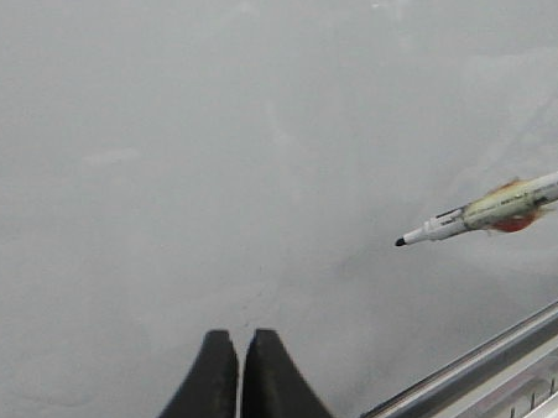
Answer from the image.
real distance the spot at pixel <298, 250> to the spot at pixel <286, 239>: 14 mm.
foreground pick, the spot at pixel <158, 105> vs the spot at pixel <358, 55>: The spot at pixel <158, 105>.
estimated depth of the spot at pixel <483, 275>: 546 mm.
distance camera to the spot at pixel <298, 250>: 391 mm.
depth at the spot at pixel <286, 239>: 381 mm.
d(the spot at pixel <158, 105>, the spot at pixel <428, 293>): 289 mm.
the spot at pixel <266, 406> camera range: 85 mm.
